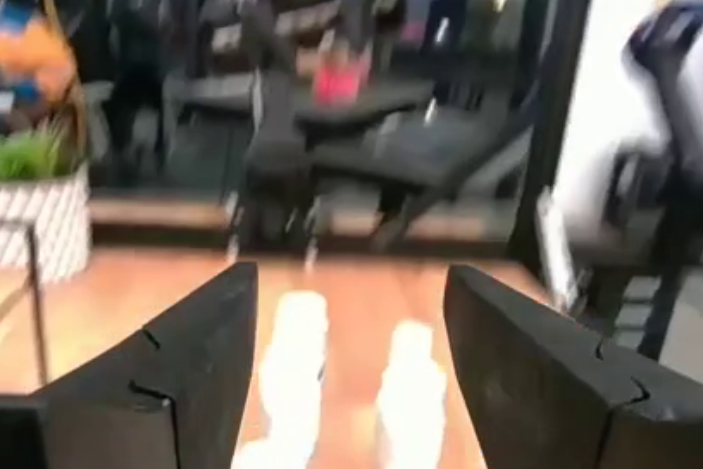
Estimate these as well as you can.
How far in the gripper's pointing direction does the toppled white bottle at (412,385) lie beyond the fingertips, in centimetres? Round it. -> 22 cm
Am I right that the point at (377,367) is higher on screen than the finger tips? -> no
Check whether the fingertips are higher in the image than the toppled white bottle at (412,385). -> yes
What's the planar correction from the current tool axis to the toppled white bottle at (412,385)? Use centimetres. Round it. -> right 6 cm and down 20 cm
